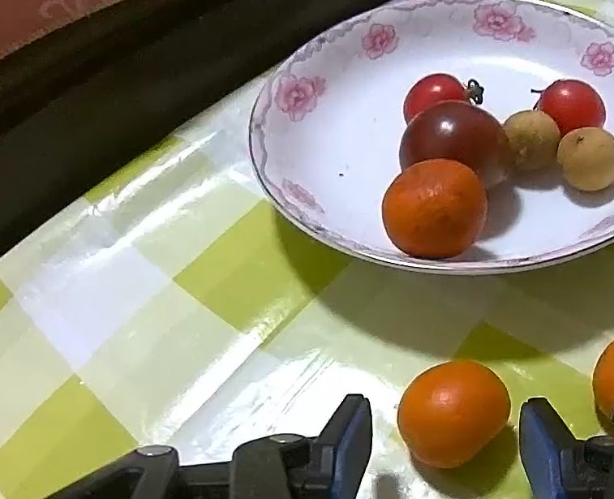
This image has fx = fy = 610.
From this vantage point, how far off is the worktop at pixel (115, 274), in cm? 25.2
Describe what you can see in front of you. A white plate with a floral rim holds several small round fruits on a green and white checked tablecloth, with orange fruits on the cloth near the dark gripper jaws.
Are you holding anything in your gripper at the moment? No, an orange fruit sits between the open jaws.
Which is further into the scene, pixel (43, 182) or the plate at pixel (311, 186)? pixel (43, 182)
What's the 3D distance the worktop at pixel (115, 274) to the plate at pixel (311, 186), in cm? 9.2
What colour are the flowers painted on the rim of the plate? The flowers on the plate's rim are pink.
